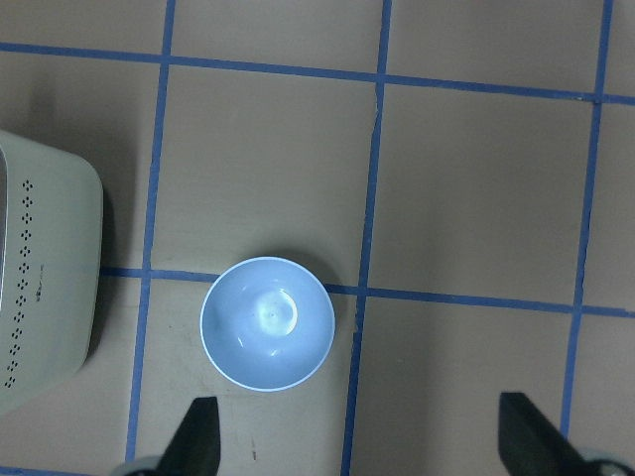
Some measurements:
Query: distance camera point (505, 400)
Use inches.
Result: 5.6 inches.
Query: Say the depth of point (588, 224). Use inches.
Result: 20.0 inches.
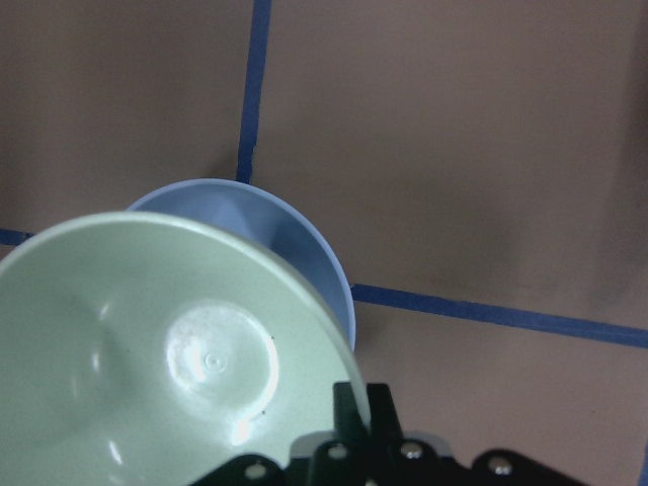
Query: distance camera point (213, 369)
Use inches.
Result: 7.6 inches.
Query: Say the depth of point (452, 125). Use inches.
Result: 9.7 inches.
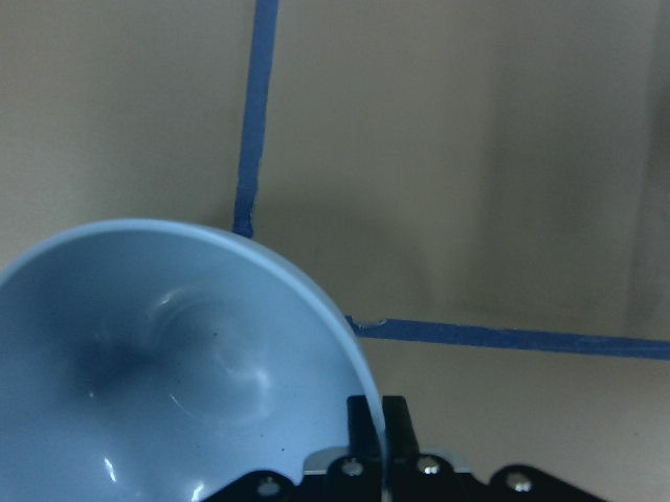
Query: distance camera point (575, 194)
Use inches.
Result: 9.4 inches.
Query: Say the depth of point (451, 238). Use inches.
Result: 9.2 inches.
